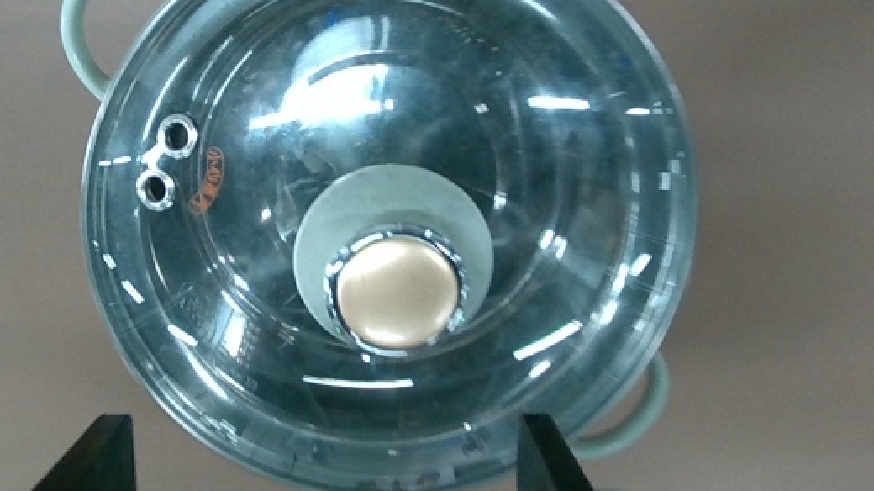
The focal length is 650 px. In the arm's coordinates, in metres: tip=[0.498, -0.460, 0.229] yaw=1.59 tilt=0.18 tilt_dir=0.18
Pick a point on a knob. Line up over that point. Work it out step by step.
Knob: pixel (400, 290)
Where the gripper would land: (331, 334)
Offset right in the image ≈ 0.021 m
Offset up in the image ≈ 0.019 m
Image right, in the arm's axes = (cos(yaw), sin(yaw)) = (cos(1.59), sin(1.59)) = (-0.019, 1.000)
Image up, in the arm's axes = (-sin(yaw), cos(yaw)) = (-1.000, -0.019)
Move = offset right × image right + offset up × image up = 0.021 × (-0.019, 1.000) + 0.019 × (-1.000, -0.019) = (-0.019, 0.021) m
Goal = tip + move = (0.498, -0.460) + (-0.019, 0.021) = (0.479, -0.439) m
Distance to move = √((-0.019)² + 0.021²) = 0.028 m
Lined up before moving (within 0.02 m)? 0.028 ≥ 0.02, so no
